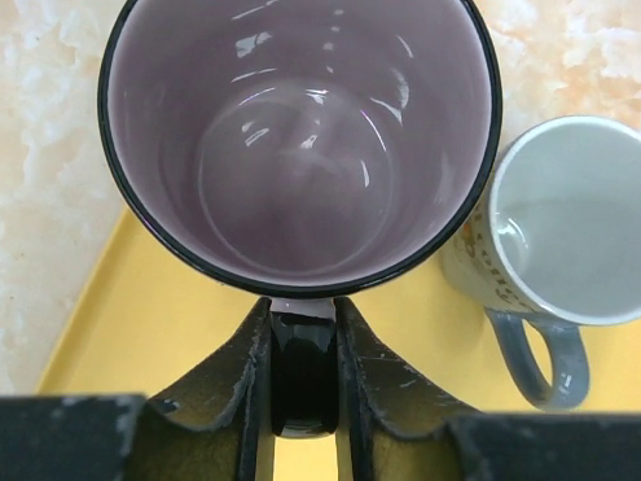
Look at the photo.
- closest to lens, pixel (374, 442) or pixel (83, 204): Pixel (374, 442).
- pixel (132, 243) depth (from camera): 24cm.
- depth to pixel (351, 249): 17cm.
